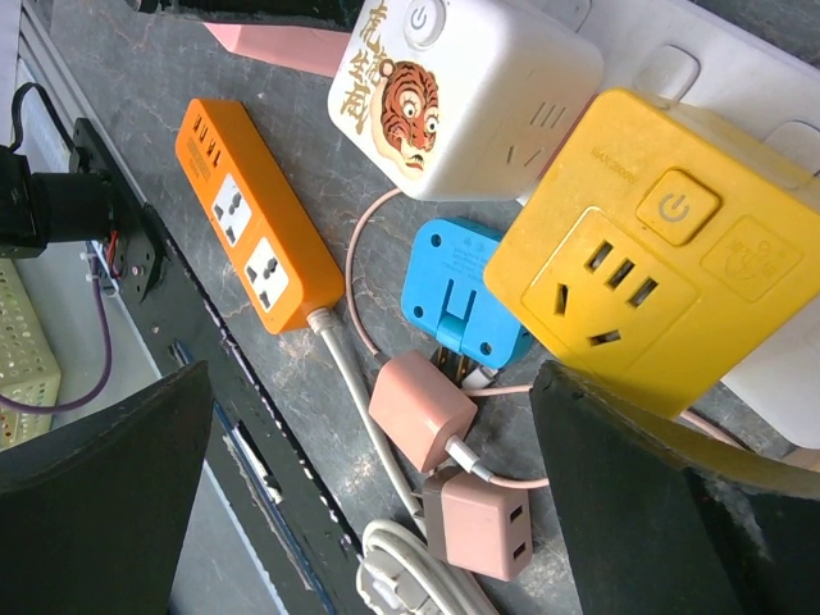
If x runs from the photo's left edge rightward, is the blue plug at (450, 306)'s x minus the yellow cube adapter's x positive?
(A) yes (B) no
(B) no
If the picture were reflected across its vertical centre line, is the blue plug then to the right or left of the yellow cube adapter?
(A) right (B) left
(A) right
